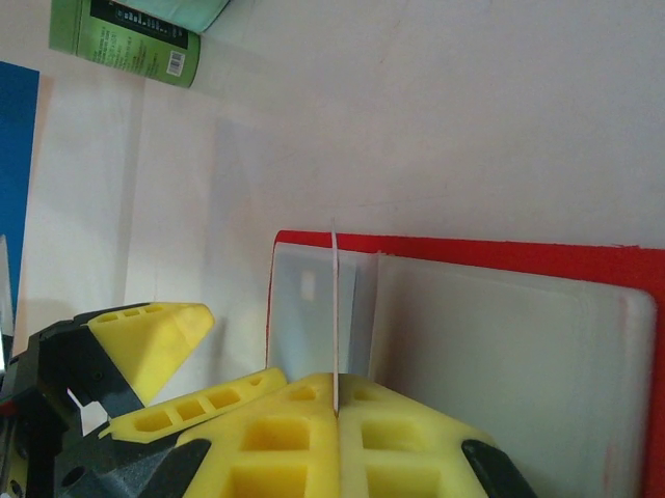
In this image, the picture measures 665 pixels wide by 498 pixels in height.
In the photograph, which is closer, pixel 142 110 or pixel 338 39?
pixel 338 39

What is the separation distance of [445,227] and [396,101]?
5.0 centimetres

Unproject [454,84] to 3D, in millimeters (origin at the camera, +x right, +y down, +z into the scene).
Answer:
(35, -47, 116)

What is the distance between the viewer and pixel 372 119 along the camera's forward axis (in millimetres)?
146

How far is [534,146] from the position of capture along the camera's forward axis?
0.094 meters

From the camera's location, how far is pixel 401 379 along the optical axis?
0.386 feet

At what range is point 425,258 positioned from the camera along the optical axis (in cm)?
11.8

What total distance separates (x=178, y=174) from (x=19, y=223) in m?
0.326

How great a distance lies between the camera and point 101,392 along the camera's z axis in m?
0.215

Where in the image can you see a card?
[335,302]

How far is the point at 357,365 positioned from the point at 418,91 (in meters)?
0.088

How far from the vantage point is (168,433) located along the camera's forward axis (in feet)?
0.395

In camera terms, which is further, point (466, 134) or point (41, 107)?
point (41, 107)

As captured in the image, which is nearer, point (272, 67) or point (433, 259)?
point (433, 259)

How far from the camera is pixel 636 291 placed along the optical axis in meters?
0.073

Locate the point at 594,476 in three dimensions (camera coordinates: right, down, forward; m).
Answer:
(0.049, 0.042, 0.075)

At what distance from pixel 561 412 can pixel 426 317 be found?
4.0 cm

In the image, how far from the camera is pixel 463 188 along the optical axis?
0.110 m
